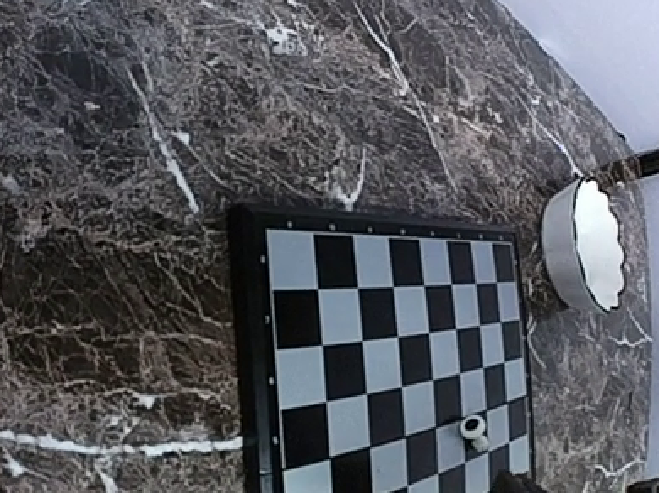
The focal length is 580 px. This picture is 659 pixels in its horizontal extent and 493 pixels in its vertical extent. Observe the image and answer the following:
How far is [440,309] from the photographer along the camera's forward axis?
0.396 meters

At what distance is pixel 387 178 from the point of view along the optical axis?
0.409 meters

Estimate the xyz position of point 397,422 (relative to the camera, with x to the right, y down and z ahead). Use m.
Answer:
(0.044, 0.109, 0.350)

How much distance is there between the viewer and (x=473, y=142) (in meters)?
0.499

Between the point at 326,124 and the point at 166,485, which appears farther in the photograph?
the point at 326,124

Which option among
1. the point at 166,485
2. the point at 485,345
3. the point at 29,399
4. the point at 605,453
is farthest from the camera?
the point at 605,453

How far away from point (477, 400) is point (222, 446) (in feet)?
0.677

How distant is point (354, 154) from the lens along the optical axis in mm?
390

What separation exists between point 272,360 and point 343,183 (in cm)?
13.5

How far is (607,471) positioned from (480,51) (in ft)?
1.619

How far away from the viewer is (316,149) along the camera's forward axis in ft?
1.204

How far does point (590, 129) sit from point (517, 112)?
221 mm

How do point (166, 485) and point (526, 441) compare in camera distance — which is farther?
point (526, 441)

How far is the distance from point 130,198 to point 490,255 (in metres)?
0.290

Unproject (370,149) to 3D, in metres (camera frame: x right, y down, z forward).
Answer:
(0.030, -0.067, 0.403)

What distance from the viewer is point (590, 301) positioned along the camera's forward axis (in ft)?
1.728

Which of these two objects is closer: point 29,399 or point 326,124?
point 29,399

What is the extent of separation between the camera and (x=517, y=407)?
0.448 metres

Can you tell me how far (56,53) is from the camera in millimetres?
258

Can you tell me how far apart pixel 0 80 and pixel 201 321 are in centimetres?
15.8

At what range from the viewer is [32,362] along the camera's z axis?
0.229 m

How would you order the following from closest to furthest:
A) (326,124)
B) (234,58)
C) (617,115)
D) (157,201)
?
(157,201)
(234,58)
(326,124)
(617,115)

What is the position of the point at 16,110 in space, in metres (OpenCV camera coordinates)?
(-0.147, -0.064, 0.240)
